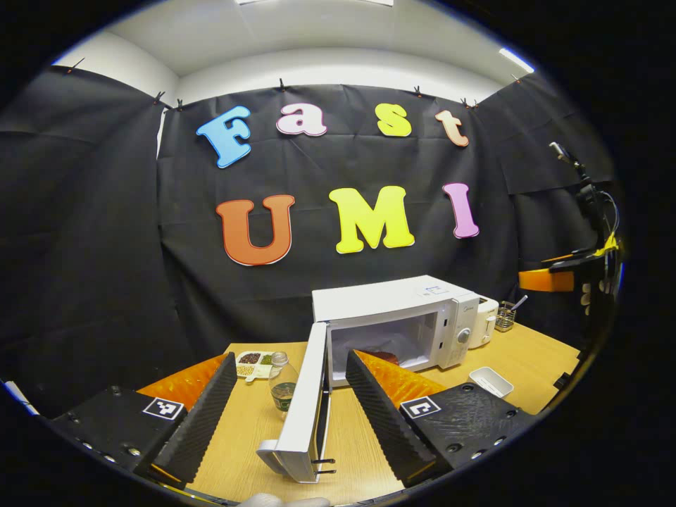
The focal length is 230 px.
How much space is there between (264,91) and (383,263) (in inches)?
40.40

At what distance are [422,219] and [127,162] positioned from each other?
1187mm

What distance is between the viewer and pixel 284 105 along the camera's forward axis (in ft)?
2.52

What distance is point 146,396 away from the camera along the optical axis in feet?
0.16

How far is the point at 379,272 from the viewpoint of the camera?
34.43 inches

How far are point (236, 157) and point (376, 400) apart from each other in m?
0.92

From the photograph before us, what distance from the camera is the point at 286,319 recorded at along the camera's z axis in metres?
0.79

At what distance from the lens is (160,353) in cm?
53.3

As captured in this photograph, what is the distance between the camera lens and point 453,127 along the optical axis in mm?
905

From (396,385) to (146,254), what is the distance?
81.8 cm

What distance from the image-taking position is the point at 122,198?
1.498 ft

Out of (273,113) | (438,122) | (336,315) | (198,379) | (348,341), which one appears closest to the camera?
(198,379)

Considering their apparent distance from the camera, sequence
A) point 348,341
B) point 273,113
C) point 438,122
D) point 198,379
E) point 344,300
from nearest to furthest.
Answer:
point 198,379 → point 344,300 → point 348,341 → point 273,113 → point 438,122

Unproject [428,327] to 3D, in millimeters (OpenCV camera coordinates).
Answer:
(236, 205, 509)

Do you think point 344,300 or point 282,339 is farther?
point 282,339

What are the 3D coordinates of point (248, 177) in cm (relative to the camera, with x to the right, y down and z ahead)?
(-32.7, -33.5, 75.9)

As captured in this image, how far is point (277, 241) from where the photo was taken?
78.9 cm

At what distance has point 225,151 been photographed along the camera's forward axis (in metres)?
0.72

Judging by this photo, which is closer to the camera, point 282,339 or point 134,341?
point 134,341

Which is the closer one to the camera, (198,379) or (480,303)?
(198,379)

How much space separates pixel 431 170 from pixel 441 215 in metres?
0.24

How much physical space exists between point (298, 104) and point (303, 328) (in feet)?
3.51

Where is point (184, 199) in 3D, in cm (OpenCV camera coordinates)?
(-56.2, -23.7, 67.2)
